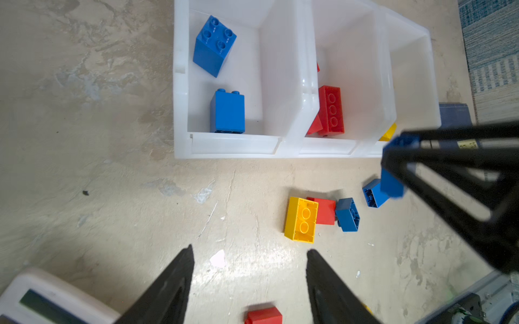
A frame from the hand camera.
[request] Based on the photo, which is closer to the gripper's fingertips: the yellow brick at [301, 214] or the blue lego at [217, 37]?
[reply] the yellow brick
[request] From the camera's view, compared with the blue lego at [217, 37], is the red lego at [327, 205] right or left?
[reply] right
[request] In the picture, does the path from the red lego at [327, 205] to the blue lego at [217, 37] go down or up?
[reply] up
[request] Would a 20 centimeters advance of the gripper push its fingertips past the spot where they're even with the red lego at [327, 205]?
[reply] yes
